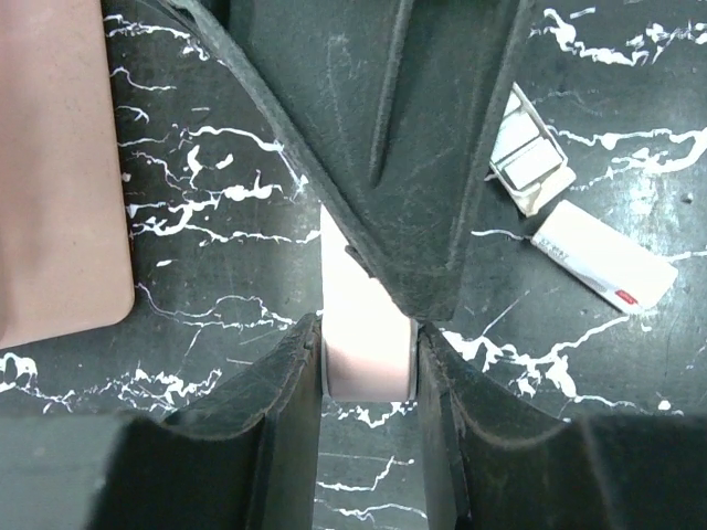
point-to-point distance the whitish packet at [603, 256]–the staples at [528, 166] - 5.3 centimeters.
sensor-to-whitish packet at [603, 256] distance - 19.0 centimeters.
deeper object, the staples at [528, 166] vs the spot at pixel [484, 91] - The staples at [528, 166].
the spot at pixel [183, 246] distance from lens - 28.0 centimeters.
camera-to-spot at pixel [275, 41] distance - 9.0 centimeters.
viewer distance to the spot at pixel [86, 267] - 24.5 centimeters.
the spot at pixel [108, 144] camera depth - 27.9 centimeters.
